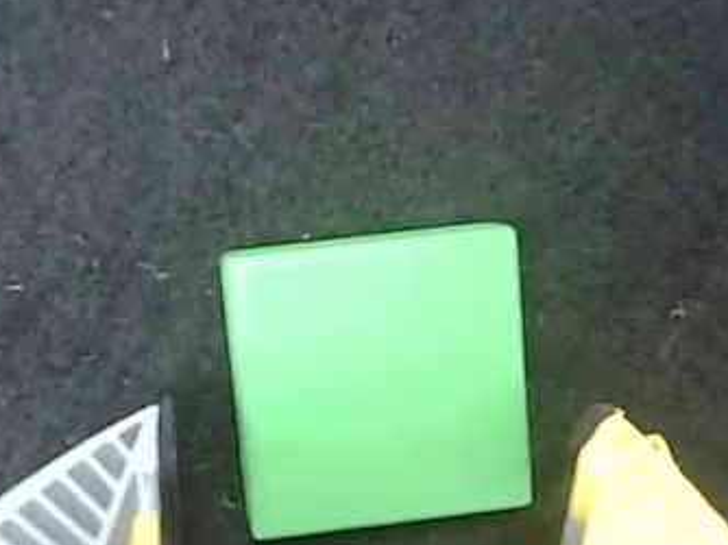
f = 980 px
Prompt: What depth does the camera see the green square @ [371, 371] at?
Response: roughly 0.126 meters

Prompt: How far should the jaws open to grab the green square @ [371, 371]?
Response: roughly 0.038 meters

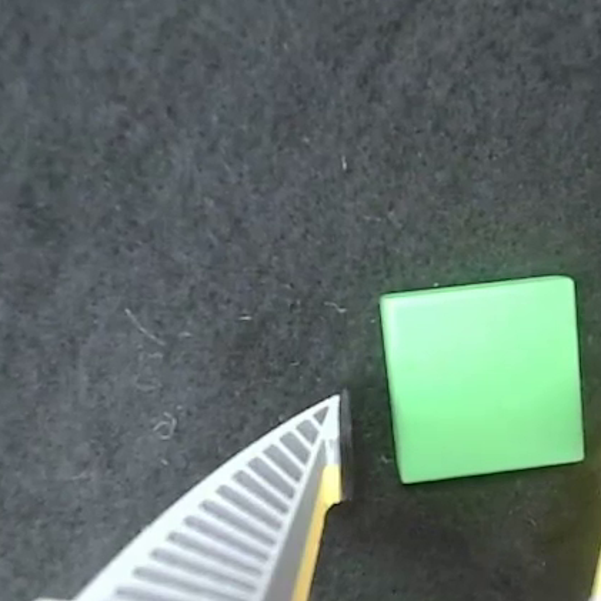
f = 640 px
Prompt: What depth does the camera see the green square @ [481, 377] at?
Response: roughly 0.127 meters

